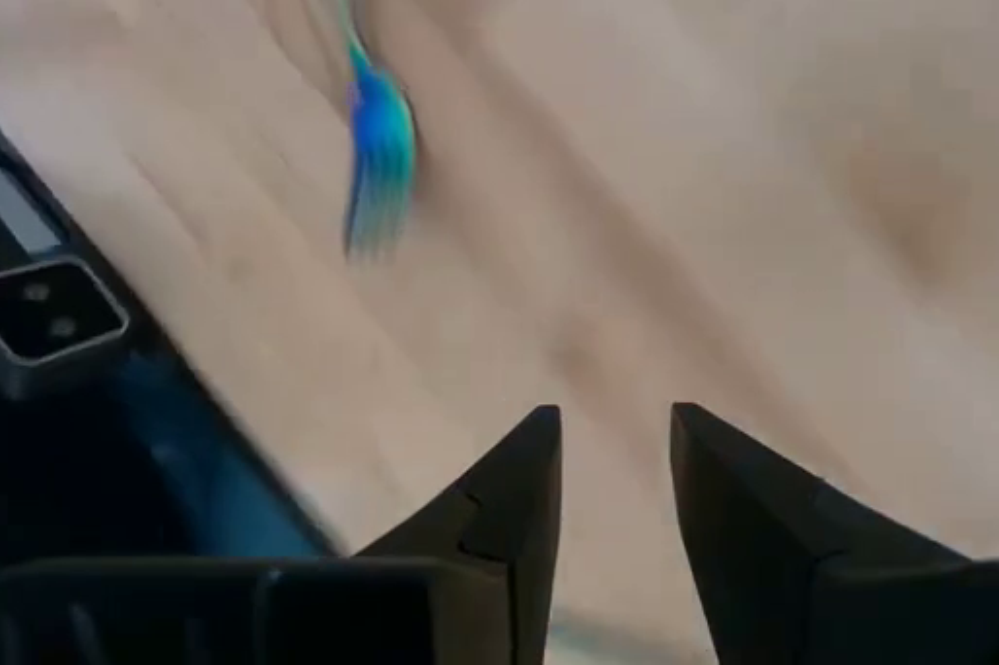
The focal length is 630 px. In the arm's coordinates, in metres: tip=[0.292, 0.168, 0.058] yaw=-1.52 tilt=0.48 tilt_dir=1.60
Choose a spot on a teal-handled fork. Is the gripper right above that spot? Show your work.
Teal-handled fork: pixel (383, 129)
Going straight down, the gripper lands at: (719, 313)
Gap right in the image: about -0.103 m
Gap up in the image: about 0.043 m
Image right, in the arm's axes = (cos(yaw), sin(yaw)) = (cos(-1.52), sin(-1.52)) = (0.051, -0.999)
Image up, in the arm's axes = (-sin(yaw), cos(yaw)) = (0.999, 0.051)
Move = gap right * image right + gap up * image up = -0.103 * (0.051, -0.999) + 0.043 * (0.999, 0.051) = (0.038, 0.105) m
Target = tip + move = (0.292, 0.168) + (0.038, 0.105) = (0.330, 0.273) m
Length of the move = sqrt(0.038^2 + 0.105^2) = 0.112 m
Lined up (within 0.02 m)? 0.112 >= 0.02, so no
